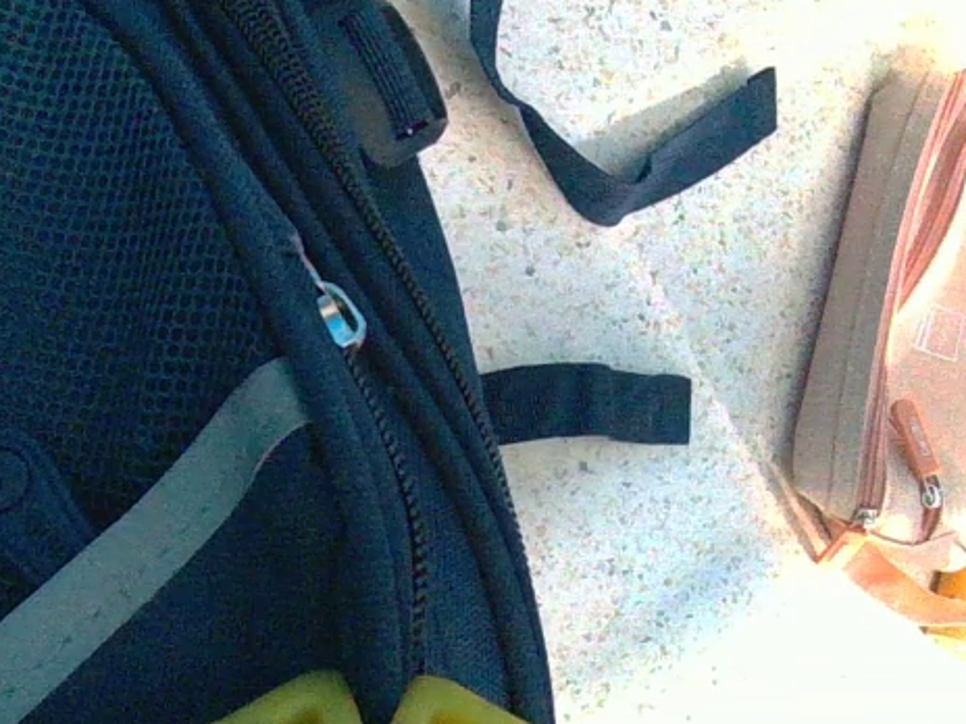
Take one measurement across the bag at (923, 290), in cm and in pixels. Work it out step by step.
Physical size ≈ 22.5 cm
Endpoints: (897, 608), (942, 71)
Apparent size = √((942 − 897)² + (608 − 71)²) = 539 px
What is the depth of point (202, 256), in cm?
10.0
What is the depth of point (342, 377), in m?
0.092
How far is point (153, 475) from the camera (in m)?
0.101
